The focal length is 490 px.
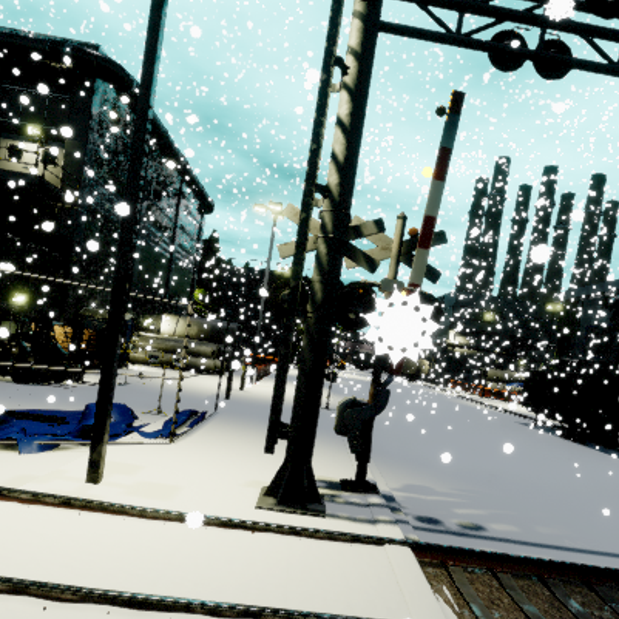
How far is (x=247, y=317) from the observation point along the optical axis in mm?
67444

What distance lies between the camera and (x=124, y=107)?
2921 cm

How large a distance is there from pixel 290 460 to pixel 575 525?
251 inches

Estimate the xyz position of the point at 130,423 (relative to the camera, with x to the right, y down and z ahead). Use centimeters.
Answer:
(-431, 283, 1188)

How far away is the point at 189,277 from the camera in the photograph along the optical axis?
47.3 meters

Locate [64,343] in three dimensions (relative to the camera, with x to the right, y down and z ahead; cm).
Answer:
(-1035, 159, 2139)

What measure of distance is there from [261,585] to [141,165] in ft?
19.4

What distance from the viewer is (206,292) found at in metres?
67.1

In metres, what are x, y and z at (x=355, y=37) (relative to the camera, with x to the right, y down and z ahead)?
(0.72, -3.99, 7.97)

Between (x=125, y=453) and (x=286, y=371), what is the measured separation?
13.3 ft

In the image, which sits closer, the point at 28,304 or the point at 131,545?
the point at 131,545

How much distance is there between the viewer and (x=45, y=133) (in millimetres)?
25128

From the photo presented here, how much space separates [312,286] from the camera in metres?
7.73

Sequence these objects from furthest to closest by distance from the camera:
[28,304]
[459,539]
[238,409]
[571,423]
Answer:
[571,423] > [28,304] > [238,409] > [459,539]

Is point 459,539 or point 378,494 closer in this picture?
point 459,539

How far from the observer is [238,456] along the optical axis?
33.5 feet

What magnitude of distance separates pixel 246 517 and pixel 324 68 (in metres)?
6.53

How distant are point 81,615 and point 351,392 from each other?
1289 inches

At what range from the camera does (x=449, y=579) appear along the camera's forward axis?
5.83 metres

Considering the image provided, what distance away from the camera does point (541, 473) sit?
14.7 meters

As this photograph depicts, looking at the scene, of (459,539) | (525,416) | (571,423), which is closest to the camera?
(459,539)

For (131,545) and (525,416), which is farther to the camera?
(525,416)

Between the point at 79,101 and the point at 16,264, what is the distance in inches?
359
